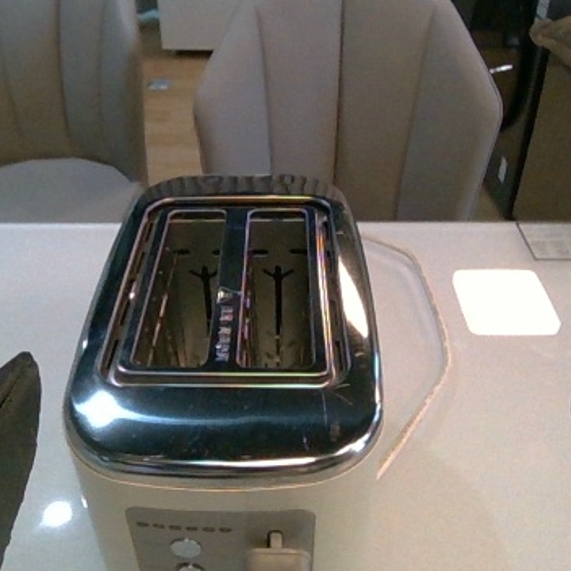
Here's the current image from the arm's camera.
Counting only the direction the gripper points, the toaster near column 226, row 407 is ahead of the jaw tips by 13.5 centimeters.
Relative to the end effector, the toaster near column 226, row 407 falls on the left.
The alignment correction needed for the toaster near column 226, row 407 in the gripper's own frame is 2.0 centimeters left and 14.1 centimeters down.
